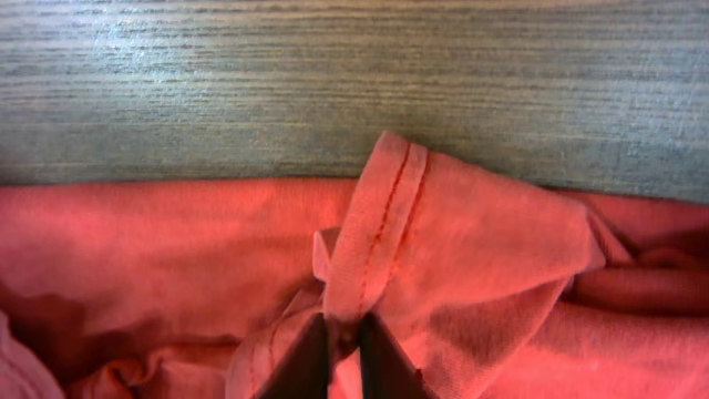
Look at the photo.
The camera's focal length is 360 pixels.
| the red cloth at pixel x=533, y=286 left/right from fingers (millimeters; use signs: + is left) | -54 |
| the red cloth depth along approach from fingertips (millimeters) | 15 |
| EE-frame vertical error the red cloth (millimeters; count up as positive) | 3 |
